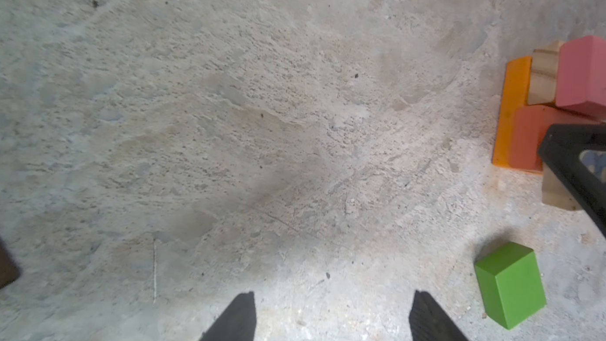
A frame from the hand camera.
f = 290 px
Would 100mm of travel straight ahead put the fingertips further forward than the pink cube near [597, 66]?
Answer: yes
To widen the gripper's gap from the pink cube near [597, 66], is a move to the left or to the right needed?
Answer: left
